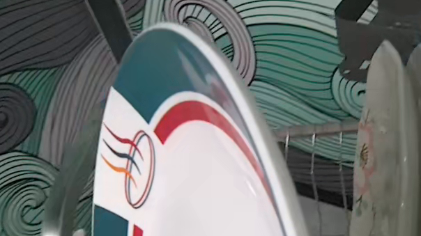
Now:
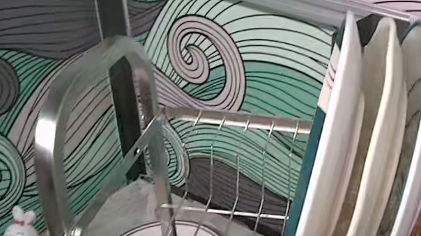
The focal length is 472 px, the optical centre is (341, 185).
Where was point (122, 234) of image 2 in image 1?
hidden
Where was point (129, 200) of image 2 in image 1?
hidden
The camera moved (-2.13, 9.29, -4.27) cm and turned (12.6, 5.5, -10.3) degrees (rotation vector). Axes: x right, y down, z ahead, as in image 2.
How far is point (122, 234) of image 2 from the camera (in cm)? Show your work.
Same point in image 1: hidden, so can't triangulate
Depth by eye ≈ 77.5 cm
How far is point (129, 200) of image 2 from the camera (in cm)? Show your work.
Same point in image 1: hidden, so can't triangulate
Depth by eye ≈ 86.8 cm
